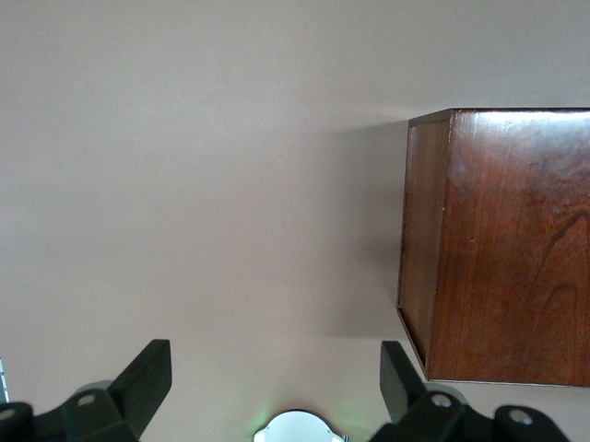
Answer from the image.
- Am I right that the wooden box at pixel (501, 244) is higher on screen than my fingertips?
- Yes.
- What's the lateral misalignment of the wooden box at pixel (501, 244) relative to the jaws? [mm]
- 251 millimetres to the right to line up with the wooden box at pixel (501, 244).
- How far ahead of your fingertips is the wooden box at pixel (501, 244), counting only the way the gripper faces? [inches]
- Approx. 10.2 inches.
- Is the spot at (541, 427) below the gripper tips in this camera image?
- Yes.
